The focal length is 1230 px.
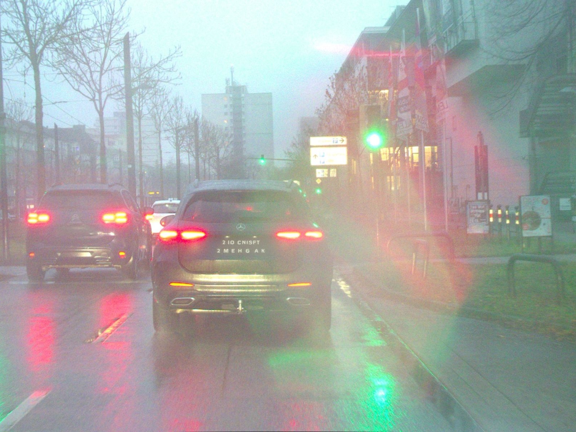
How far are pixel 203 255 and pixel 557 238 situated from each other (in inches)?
603

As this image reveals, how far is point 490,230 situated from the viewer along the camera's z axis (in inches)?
1261

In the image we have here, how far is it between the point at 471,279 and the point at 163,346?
285 inches

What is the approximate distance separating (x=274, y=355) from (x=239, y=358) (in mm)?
334

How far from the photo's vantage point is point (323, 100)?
6666cm

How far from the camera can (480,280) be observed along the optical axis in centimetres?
1781

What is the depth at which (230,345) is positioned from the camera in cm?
1178

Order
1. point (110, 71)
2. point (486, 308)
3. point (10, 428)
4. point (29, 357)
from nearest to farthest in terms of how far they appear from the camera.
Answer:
1. point (10, 428)
2. point (29, 357)
3. point (486, 308)
4. point (110, 71)

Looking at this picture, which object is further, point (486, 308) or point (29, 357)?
point (486, 308)

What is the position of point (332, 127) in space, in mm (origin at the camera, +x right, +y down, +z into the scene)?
(2403, -4745, 66770)

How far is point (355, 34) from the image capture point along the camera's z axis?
217 ft

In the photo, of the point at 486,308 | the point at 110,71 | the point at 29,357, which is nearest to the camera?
the point at 29,357

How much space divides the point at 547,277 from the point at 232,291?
7517mm

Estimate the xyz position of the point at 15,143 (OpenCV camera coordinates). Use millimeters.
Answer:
(-5824, -1535, 26321)

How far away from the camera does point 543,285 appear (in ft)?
55.1

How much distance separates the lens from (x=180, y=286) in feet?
38.9

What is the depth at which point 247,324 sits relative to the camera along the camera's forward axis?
11806mm

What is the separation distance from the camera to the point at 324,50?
2611 inches

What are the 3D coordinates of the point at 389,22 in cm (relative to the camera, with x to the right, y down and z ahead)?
(541, -1029, 6586)

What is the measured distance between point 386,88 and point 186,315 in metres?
55.5

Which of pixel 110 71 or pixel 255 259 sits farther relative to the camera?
pixel 110 71

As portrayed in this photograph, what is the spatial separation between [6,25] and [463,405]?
27.0 meters
